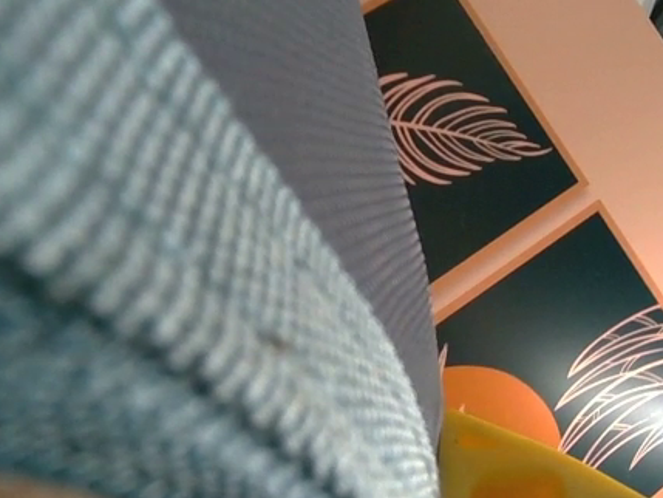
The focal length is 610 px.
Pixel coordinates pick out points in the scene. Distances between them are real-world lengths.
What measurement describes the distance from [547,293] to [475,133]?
0.659 feet

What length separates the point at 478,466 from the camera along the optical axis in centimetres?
7.3

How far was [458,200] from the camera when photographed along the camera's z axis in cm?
68.5

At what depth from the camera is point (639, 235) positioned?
0.70m

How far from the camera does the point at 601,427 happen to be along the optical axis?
26.28 inches

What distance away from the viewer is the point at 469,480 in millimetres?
72

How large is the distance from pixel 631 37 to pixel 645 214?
8.96 inches

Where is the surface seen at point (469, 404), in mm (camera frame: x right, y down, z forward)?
(147, 165, 650)

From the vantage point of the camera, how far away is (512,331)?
666 mm

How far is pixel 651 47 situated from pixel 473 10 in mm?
239

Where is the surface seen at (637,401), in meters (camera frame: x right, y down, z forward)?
(0.349, 0.174, 0.677)

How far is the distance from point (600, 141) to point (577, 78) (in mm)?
84

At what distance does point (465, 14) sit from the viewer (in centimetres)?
71.2

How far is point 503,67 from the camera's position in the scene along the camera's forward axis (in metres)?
0.71

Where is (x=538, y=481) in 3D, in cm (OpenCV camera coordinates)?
(2.4, 2.7, 7.0)

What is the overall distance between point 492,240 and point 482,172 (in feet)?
0.26

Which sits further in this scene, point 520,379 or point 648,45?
point 648,45

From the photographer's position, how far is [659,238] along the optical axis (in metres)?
0.70

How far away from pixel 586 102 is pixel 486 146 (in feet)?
0.47
